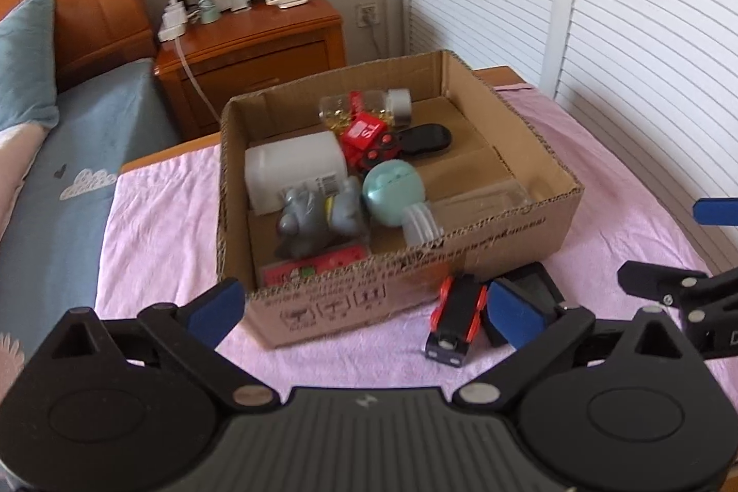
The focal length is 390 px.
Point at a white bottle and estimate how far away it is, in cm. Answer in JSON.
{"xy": [293, 164], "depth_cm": 31.0}
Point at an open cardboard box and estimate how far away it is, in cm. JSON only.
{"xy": [526, 237], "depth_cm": 24.9}
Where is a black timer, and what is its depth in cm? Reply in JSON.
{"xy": [539, 283], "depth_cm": 27.0}
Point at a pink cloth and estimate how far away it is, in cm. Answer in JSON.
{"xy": [164, 216], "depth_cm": 36.3}
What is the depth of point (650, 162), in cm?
48.9
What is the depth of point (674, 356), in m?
0.06
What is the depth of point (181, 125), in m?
0.92
